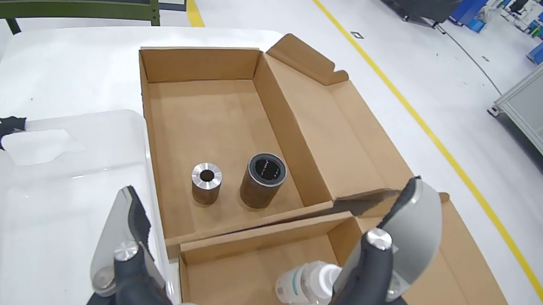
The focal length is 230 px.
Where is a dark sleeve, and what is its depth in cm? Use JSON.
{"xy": [261, 187], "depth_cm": 28.5}
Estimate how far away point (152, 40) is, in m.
0.48
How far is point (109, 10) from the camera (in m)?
0.76
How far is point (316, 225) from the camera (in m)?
0.29
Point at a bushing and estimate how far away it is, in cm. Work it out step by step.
Position in the image: (206, 184)
Edge pixels: (206, 162), (206, 205)
Size in the image = 205 - 162 = 43 px
Actual size ≈ 5.9 cm
Depth = focal length * actual size / size in the image = 230 * 5.9 / 43 = 31.6 cm
